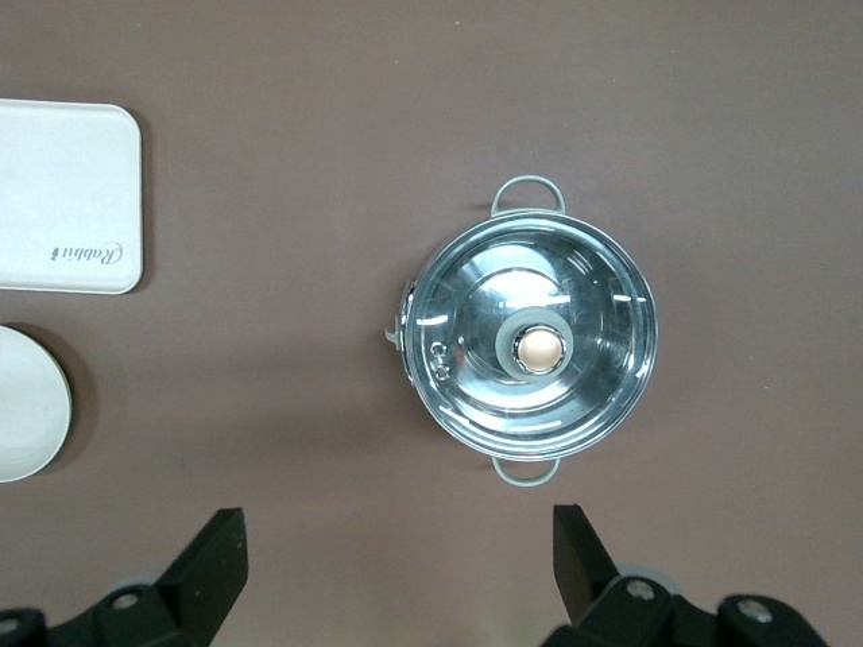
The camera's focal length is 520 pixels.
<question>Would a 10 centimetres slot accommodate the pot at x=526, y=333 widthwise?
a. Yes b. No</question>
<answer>b</answer>
